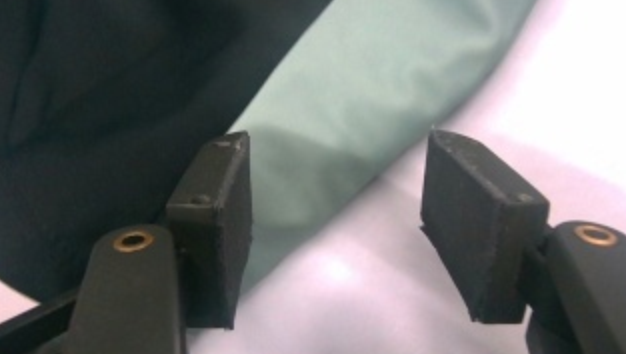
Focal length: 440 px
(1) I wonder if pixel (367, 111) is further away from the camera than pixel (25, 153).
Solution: No.
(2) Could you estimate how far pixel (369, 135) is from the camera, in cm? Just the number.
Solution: 13.4
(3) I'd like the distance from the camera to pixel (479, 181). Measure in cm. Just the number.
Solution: 8.1
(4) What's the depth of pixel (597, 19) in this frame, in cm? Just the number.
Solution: 13.4
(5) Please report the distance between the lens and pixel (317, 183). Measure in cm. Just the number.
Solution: 13.4
